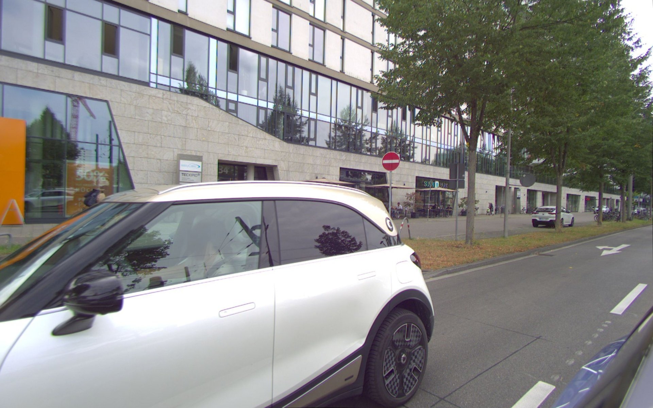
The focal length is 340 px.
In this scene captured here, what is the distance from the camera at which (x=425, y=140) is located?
107ft

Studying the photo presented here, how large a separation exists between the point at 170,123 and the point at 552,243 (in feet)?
58.7

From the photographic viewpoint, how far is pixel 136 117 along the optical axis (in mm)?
16359

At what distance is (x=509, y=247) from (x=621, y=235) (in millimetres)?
11865

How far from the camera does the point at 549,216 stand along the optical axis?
24188 mm

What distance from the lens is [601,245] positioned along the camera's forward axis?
13136 mm

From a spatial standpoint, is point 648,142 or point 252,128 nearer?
point 252,128

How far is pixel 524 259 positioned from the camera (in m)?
9.65

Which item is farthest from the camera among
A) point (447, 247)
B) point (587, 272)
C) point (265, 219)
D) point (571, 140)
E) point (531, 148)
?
point (531, 148)

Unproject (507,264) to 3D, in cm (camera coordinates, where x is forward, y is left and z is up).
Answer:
(866, -475, -160)

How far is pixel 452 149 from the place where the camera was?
36057 mm

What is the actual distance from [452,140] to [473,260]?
30212 millimetres

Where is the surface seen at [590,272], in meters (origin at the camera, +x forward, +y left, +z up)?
(7.66, -6.09, -1.58)

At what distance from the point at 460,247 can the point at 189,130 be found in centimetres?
1447

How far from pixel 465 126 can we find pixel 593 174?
1812cm

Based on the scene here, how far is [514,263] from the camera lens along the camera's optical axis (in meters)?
8.81

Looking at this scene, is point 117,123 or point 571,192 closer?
point 117,123

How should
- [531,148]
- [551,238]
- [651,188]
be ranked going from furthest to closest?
[651,188]
[531,148]
[551,238]

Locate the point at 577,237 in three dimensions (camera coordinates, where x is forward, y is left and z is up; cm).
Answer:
(1490, -1127, -157)

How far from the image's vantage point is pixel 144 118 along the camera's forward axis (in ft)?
54.5

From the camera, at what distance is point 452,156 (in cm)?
3614

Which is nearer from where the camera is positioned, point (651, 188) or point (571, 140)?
point (571, 140)

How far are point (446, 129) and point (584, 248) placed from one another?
78.7 feet
